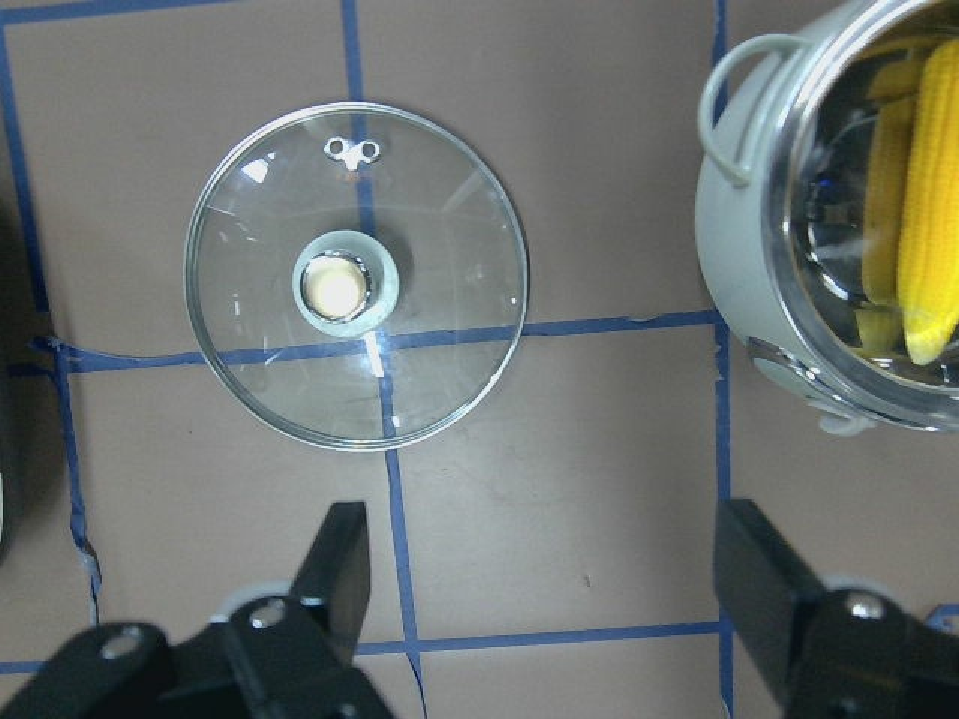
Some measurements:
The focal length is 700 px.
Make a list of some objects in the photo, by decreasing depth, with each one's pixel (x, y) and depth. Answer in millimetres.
- glass pot lid: [877, 301]; 430 mm
- glass pot lid: [357, 273]; 422 mm
- yellow corn cob: [889, 155]; 418 mm
- yellow corn cob: [901, 78]; 407 mm
- yellow corn cob: [928, 253]; 385 mm
- white cooking pot: [775, 108]; 337 mm

